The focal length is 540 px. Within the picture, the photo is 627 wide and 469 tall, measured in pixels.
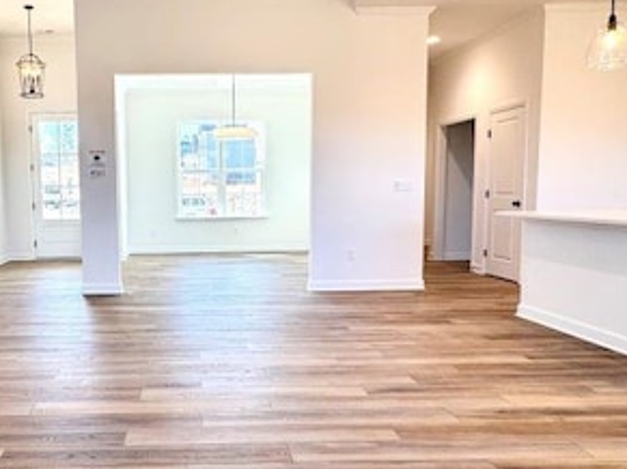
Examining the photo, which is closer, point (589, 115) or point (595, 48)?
point (595, 48)

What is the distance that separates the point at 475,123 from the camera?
801 centimetres

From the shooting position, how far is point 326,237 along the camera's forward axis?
6029mm

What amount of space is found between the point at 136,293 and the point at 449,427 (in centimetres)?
390

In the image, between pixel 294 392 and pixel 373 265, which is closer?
pixel 294 392

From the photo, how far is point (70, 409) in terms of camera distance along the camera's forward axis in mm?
2520

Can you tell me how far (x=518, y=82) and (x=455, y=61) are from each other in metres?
1.56

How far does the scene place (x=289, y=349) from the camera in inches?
149

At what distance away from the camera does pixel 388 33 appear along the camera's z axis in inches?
238

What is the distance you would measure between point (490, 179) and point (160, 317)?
4.83 meters

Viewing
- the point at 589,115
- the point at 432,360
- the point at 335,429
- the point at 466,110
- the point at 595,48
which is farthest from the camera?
the point at 466,110

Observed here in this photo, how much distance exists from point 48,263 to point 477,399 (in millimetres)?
6659

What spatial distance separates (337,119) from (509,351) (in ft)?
9.77

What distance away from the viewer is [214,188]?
31.0ft

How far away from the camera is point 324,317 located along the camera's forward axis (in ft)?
15.8

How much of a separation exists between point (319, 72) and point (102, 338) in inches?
142

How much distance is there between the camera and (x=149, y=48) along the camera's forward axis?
17.7 feet

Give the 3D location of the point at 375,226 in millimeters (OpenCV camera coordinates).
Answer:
(576, -76, 6168)

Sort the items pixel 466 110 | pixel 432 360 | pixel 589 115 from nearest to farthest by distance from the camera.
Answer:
1. pixel 432 360
2. pixel 589 115
3. pixel 466 110

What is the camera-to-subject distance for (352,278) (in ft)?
20.2

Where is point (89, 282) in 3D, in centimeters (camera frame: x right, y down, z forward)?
(-247, 53, 550)

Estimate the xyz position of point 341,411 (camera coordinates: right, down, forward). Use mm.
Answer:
(101, 879, 2761)
